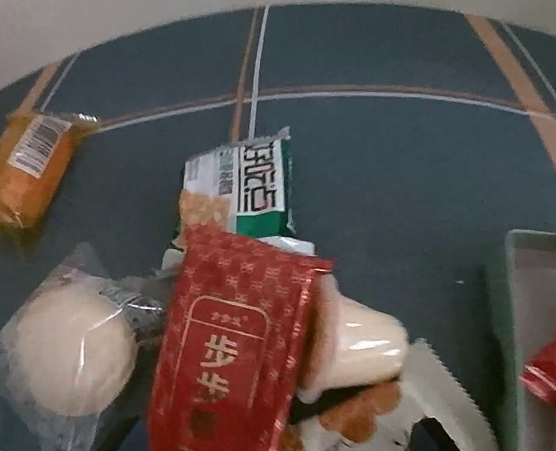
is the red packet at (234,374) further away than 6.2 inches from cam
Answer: nope
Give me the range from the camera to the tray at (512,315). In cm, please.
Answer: around 11.8 centimeters
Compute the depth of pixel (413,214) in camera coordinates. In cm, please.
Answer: around 17.6 centimeters
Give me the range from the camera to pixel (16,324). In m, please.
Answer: around 0.118 meters
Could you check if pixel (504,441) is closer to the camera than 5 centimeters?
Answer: nope
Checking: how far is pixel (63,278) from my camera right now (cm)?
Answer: around 13.9 centimeters
